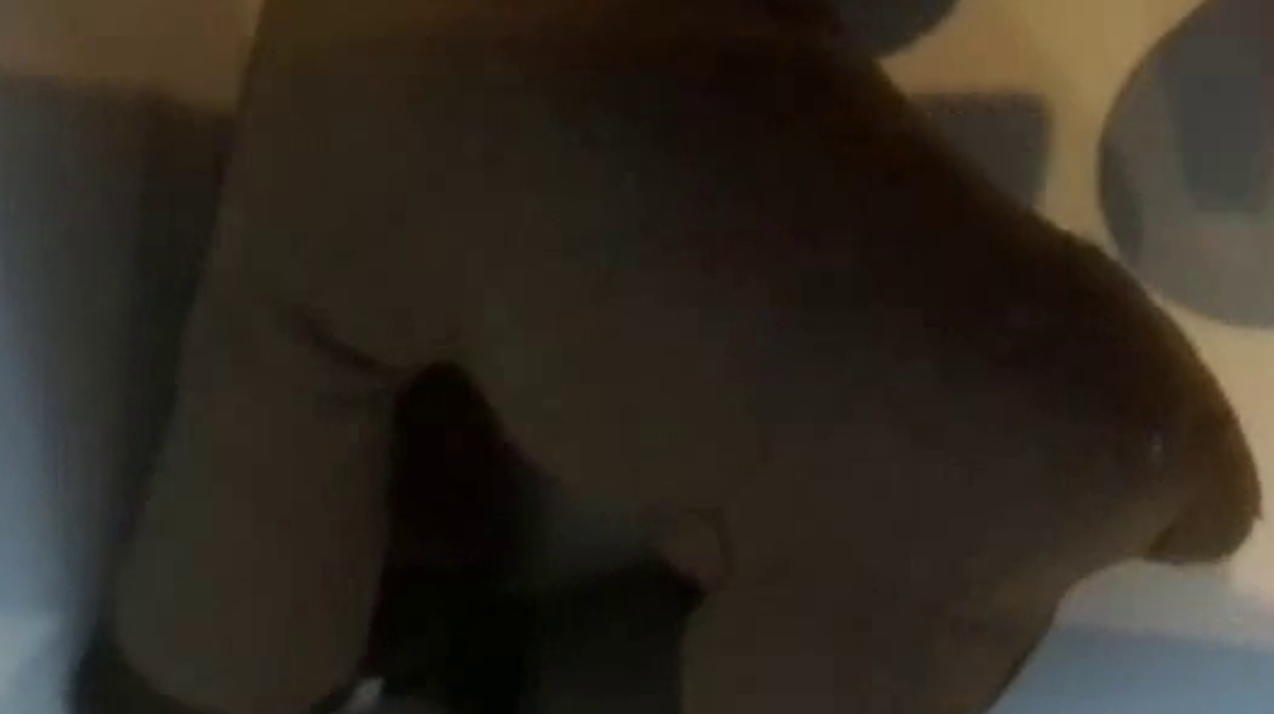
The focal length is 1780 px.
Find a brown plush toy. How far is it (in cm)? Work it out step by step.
Location: (597, 194)
Edge pixels: (252, 59), (1114, 265)
Span in the image = sqrt((1114 - 252)**2 + (265 - 59)**2) = 886 px
Physical span ~ 8.7 cm
Depth = focal length * physical span / span in the image = 1780 * 8.7 / 886 = 17.5 cm
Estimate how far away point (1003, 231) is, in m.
0.17
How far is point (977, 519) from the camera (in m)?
0.18
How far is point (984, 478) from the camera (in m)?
0.17
